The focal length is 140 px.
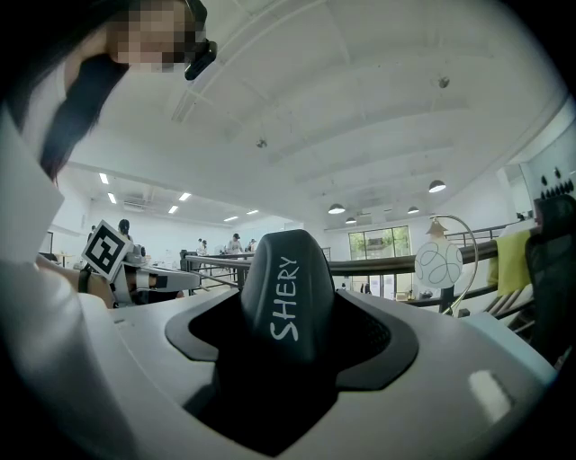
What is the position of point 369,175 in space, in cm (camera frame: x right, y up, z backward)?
(258.9, 159.3, -386.5)

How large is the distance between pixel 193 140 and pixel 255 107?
1322mm

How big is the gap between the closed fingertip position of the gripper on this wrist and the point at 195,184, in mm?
2804

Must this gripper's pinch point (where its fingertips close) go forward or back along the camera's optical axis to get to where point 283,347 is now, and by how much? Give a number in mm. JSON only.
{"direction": "back", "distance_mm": 49}

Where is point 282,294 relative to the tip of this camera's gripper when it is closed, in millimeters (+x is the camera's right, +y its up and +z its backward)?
(3, 11, 30)

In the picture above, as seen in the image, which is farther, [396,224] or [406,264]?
[396,224]

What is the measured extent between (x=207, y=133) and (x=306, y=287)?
329.9 cm

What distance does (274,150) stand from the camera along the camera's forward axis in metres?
3.038

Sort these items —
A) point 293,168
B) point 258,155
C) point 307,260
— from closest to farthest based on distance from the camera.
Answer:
point 307,260, point 258,155, point 293,168

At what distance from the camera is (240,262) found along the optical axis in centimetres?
108.8

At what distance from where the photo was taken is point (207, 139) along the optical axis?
2218 millimetres

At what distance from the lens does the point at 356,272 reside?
0.605 meters

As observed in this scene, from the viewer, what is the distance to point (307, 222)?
5390 millimetres

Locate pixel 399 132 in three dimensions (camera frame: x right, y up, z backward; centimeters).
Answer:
(252.4, 212.8, -222.5)

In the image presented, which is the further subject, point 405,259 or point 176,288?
point 405,259

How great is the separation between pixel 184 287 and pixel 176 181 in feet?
8.522

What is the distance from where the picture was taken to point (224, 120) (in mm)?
2077

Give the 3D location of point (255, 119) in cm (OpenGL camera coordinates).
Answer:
(-66.4, 203.0, -218.4)

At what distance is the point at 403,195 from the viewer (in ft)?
14.734

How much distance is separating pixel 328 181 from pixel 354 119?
223.9cm

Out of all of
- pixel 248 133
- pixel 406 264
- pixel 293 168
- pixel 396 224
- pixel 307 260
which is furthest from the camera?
pixel 396 224

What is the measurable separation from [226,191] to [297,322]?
3.056 meters

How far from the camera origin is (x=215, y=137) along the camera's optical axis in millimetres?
2336

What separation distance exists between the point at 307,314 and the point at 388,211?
6411mm

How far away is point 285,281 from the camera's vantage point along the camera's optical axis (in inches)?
3.23

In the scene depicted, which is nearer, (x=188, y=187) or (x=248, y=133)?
(x=188, y=187)

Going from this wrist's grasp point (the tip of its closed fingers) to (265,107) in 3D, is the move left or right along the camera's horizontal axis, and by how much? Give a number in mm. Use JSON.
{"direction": "left", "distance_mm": 418}
